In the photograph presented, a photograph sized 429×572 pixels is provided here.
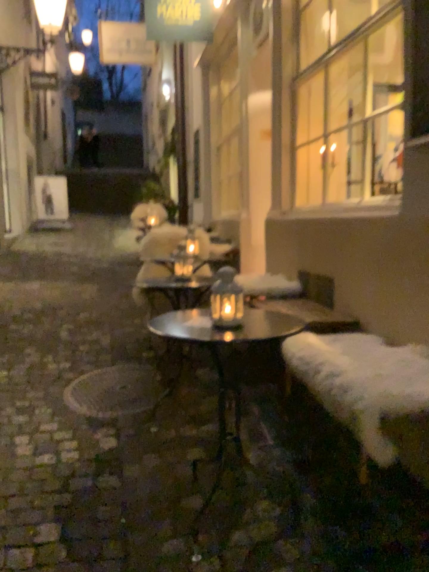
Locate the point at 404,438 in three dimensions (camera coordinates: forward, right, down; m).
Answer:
(2.07, 0.83, 0.69)

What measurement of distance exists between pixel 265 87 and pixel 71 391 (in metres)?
3.15

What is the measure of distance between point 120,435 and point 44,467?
15.4 inches

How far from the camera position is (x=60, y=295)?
15.1ft

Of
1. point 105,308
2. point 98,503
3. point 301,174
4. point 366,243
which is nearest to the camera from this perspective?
point 98,503

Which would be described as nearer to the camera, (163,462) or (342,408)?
(342,408)

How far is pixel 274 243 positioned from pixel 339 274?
3.62 ft

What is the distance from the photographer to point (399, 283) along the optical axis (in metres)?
2.04

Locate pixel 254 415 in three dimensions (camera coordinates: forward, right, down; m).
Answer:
(2.47, 0.21, 0.70)

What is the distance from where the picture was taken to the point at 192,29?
12.9 ft

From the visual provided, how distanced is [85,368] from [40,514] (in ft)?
4.51

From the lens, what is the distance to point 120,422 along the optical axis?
8.13 feet

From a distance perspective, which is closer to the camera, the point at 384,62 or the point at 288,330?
the point at 288,330

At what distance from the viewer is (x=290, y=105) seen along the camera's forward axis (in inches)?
141

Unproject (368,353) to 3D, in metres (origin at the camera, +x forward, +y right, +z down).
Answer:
(1.86, 0.60, 0.29)

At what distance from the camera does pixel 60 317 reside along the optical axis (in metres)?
4.03

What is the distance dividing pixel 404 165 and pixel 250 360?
1.62 meters

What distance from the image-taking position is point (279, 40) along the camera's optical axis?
3.72m

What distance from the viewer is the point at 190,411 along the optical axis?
102 inches

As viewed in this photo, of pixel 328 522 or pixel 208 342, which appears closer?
pixel 208 342

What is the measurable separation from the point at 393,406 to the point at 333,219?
1.39 m

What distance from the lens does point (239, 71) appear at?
4.98 metres

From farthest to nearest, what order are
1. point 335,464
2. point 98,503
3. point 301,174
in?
point 301,174 → point 335,464 → point 98,503
